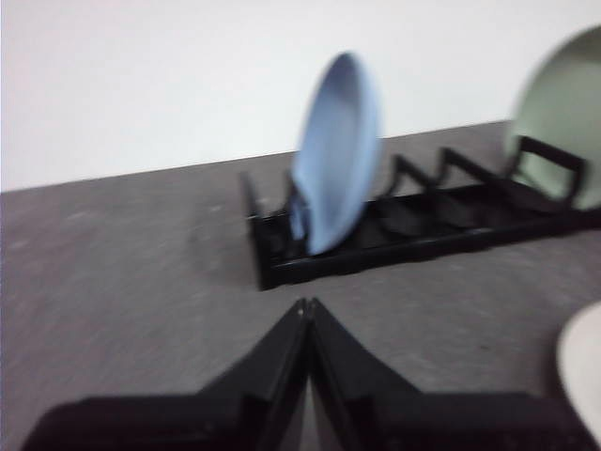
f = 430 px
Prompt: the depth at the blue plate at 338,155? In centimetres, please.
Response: 45 cm

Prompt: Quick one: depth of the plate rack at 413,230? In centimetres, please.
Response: 43 cm

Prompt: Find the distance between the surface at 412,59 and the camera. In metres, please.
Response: 0.74 m

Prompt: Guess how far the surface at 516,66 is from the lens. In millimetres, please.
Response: 800 mm

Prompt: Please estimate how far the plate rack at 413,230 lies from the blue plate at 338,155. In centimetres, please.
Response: 11 cm

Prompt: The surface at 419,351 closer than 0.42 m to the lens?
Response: yep

